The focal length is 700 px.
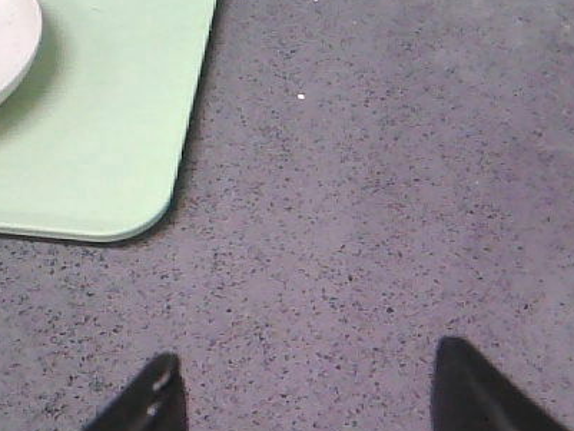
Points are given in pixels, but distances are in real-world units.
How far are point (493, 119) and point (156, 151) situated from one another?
21.9 cm

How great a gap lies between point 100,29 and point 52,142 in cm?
11.1

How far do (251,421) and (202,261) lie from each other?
3.60 inches

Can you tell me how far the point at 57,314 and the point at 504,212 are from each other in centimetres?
25.2

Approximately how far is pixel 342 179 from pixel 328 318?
0.096 metres

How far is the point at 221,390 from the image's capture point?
330 mm

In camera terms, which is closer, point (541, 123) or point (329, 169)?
point (329, 169)

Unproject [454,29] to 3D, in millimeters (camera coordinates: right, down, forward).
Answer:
(125, -139, 524)

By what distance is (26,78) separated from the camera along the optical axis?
453 mm

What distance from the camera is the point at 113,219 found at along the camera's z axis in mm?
385

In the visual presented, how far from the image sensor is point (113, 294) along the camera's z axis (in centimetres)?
35.8

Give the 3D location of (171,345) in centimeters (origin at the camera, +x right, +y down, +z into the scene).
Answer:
(-5.6, 6.3, 34.2)

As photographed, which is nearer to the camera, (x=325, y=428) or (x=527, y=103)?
(x=325, y=428)

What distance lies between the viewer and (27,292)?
0.355 m

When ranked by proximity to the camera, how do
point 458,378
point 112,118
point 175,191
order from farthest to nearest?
point 112,118, point 175,191, point 458,378

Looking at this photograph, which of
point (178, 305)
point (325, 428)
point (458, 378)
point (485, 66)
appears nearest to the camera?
point (458, 378)

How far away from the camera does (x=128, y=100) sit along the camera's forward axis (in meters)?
0.445

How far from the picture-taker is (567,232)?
1.331ft

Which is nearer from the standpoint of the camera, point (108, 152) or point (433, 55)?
point (108, 152)

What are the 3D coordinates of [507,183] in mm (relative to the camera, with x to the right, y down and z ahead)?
(134, -19, 427)

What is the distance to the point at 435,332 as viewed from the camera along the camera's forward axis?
14.07 inches

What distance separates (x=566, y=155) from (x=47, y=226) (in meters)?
0.314

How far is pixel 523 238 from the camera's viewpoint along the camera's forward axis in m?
0.400
